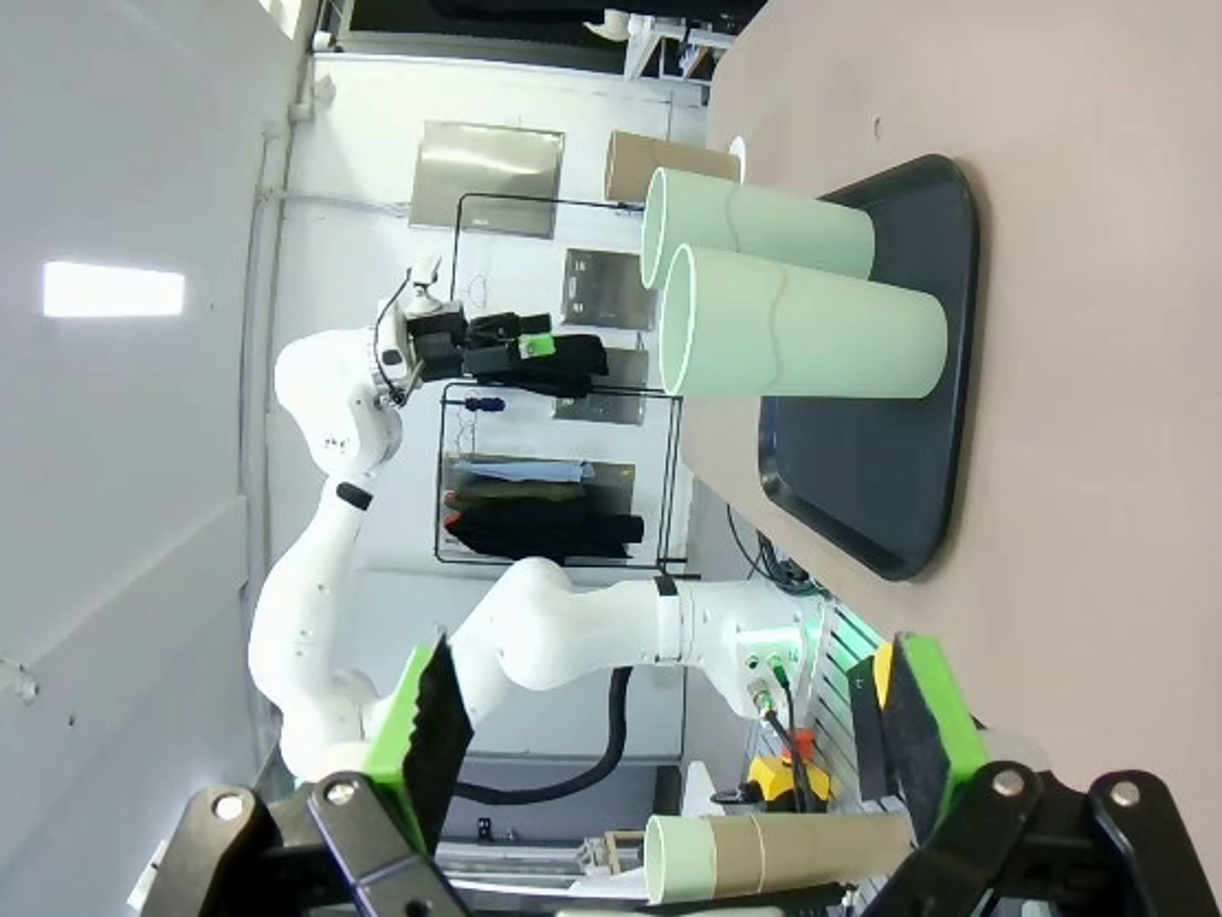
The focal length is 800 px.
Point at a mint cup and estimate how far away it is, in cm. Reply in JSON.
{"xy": [752, 326], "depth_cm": 41.6}
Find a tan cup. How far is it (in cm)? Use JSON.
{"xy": [625, 150], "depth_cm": 88.8}
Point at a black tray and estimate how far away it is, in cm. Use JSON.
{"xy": [860, 469], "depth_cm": 55.9}
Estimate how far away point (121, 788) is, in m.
2.36
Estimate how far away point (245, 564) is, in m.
3.88
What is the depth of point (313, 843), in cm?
9.5
